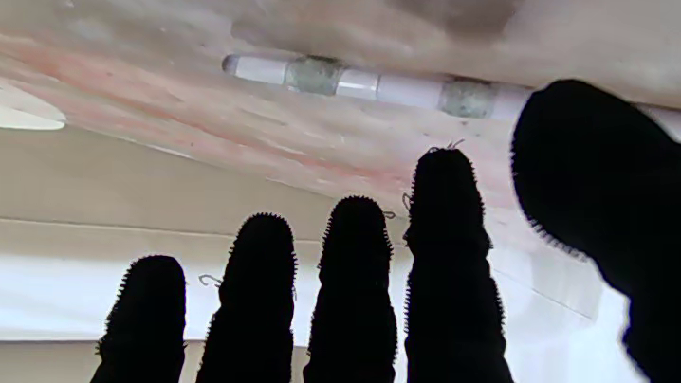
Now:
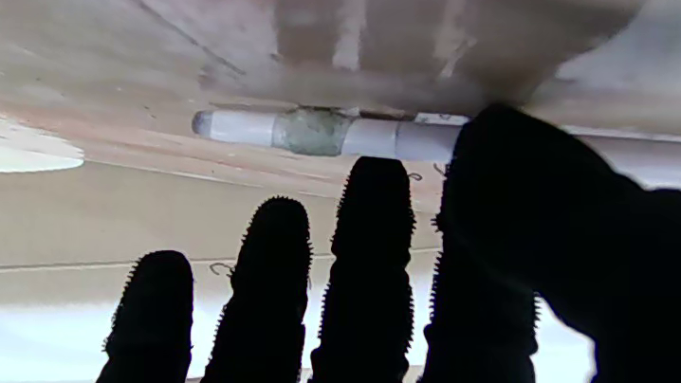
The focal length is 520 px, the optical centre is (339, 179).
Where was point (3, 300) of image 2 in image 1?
out of view
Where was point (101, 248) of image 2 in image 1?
[72, 208]
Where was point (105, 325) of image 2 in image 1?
[69, 280]
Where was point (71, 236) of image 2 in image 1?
[44, 193]
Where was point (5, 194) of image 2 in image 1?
out of view
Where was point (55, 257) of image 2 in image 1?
[27, 211]
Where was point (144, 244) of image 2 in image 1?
[114, 208]
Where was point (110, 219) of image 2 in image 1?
[83, 181]
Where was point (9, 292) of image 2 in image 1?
out of view
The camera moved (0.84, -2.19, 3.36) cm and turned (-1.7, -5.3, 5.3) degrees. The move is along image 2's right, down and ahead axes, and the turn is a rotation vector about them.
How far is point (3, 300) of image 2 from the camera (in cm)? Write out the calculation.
Same point in image 1: out of view, so can't triangulate
Depth by eye: about 31.5 cm
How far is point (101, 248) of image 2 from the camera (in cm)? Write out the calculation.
Same point in image 1: (72, 208)
Lens distortion: small
Without the rotation = (72, 208) rotated by (1.7, 5.3, -5.3) degrees = (133, 213)
Disparity in y = 213 - 248 = -35 px
Pixels from centre = 213 - 179 = 34 px
Depth = (focal length * move down - pixels from centre * move ahead) / disparity = (520 * (-2.19) - 34 * 3.36) / (-35) = (-1138.8 - 114.24) / (-35) = -1253.04 / (-35) = 35.8 cm
